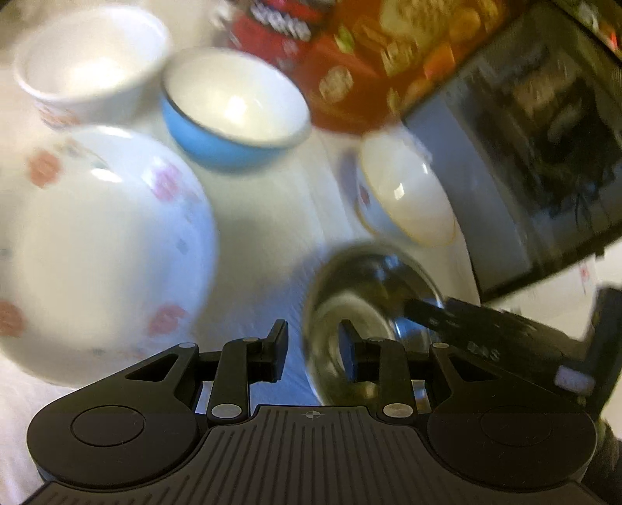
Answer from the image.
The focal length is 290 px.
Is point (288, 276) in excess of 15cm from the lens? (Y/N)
Y.
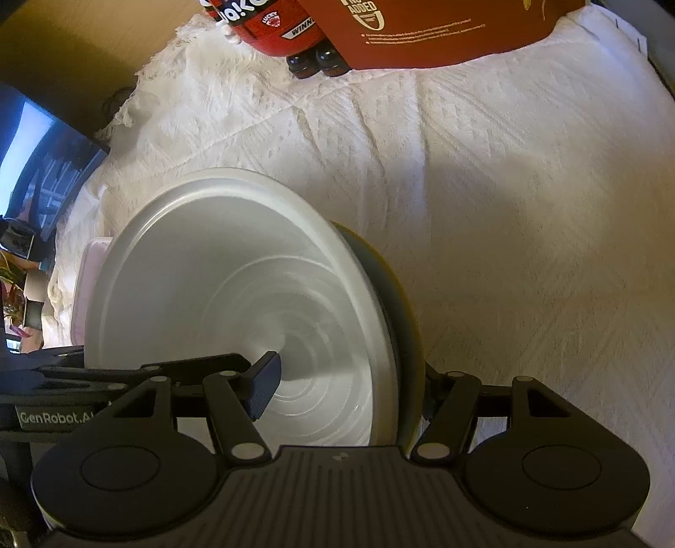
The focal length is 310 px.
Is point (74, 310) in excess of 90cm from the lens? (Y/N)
N.
